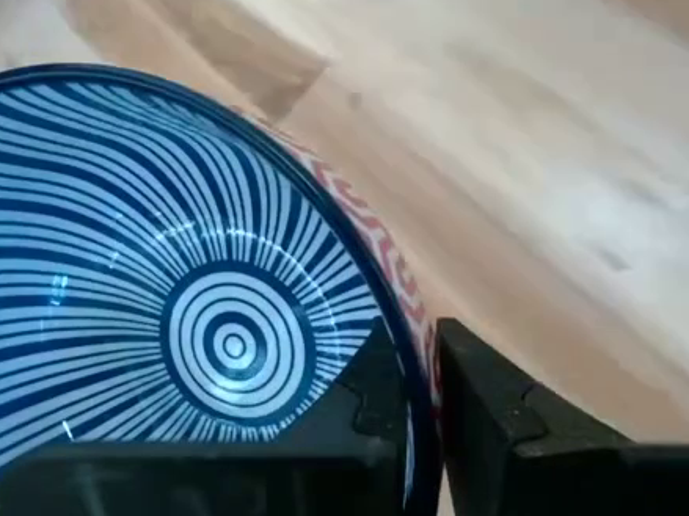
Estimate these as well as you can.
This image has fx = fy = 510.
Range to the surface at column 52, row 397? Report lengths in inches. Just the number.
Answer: 5.3
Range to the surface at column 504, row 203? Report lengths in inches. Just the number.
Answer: 8.0
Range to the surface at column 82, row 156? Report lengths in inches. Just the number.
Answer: 4.7
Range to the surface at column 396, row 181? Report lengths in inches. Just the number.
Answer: 8.8
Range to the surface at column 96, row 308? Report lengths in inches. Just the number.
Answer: 5.4
